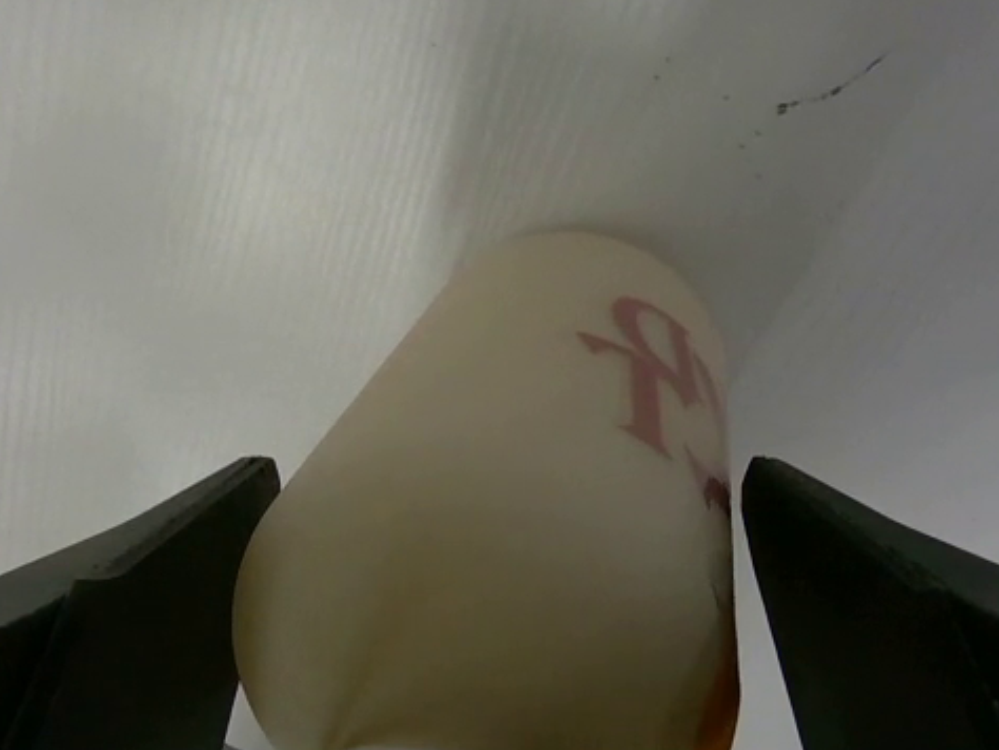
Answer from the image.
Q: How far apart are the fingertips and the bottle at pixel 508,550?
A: Approx. 5.3 cm
